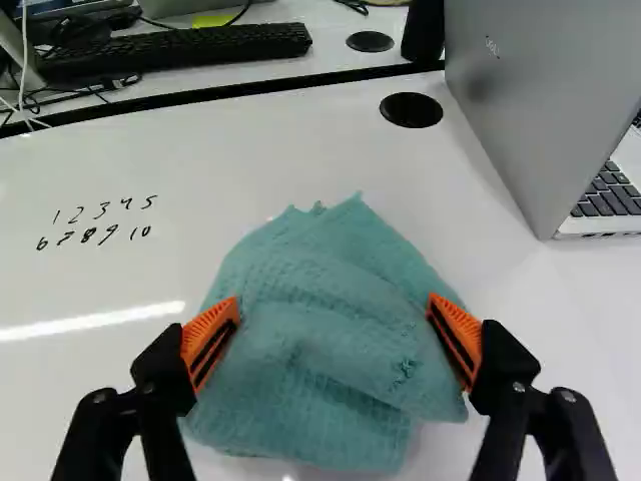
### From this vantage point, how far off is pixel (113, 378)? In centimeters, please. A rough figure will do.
17 cm

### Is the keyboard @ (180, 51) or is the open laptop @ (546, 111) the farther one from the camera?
the keyboard

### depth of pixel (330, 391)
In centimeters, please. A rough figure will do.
13 cm

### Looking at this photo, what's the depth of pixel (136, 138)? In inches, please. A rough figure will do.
12 in

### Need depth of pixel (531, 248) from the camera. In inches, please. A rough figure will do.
9 in

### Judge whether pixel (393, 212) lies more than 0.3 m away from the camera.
nope

